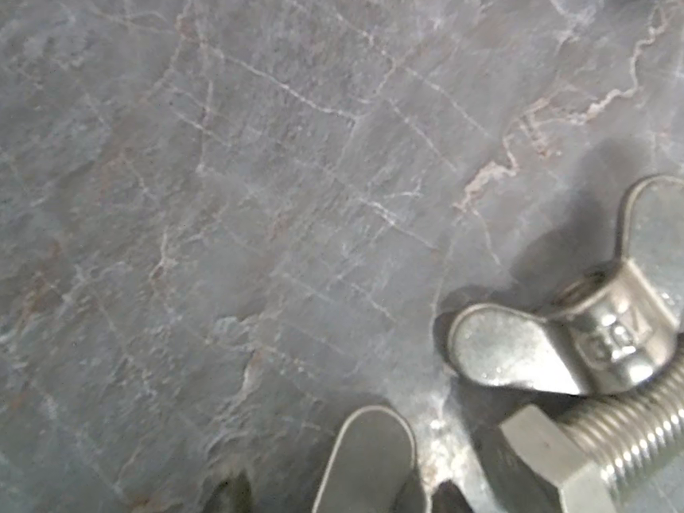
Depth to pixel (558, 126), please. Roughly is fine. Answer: About 4 inches.
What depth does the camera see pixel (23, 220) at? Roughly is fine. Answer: About 4 inches.
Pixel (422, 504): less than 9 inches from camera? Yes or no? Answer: Yes.
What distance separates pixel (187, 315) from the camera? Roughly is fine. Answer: About 4 inches.
